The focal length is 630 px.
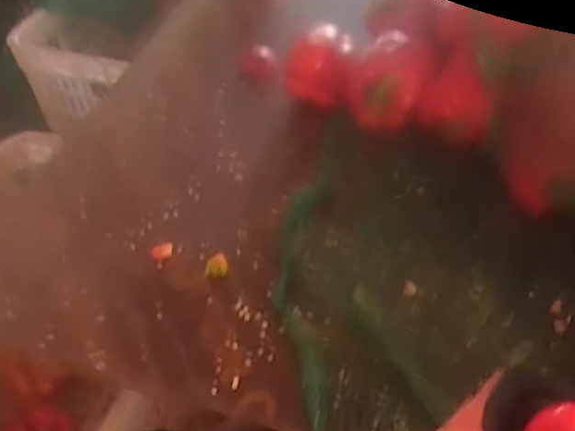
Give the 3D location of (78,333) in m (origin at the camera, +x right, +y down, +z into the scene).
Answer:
(-0.190, 0.109, 0.585)

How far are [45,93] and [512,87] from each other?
852 millimetres

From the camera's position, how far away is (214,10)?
0.96 meters

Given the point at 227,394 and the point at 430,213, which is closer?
the point at 227,394

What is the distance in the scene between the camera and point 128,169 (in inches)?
28.55

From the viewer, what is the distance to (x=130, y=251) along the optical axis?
0.62 metres

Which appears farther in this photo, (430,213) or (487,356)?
(430,213)

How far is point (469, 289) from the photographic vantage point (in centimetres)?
56.9

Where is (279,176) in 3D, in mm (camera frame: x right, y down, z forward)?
(-7, -41, 703)

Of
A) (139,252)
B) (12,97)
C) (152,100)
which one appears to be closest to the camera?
(139,252)

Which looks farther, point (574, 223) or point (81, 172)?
point (81, 172)

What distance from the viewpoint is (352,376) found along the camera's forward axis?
1.665 feet

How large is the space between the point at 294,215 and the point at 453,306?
17.4 cm

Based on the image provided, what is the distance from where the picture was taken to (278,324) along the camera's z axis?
0.56 m

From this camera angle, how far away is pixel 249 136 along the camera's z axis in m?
0.74

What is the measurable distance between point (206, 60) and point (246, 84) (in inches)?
2.80

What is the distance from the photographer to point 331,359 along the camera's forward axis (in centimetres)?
51.8

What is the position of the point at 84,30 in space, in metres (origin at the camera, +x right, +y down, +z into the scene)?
(-0.373, -0.337, 1.278)

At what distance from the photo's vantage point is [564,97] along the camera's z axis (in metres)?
0.58

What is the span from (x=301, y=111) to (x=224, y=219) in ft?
0.63

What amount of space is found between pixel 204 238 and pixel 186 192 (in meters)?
0.06

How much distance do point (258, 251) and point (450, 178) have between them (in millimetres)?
216

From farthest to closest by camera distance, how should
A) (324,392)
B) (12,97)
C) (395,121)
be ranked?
(12,97) > (395,121) > (324,392)
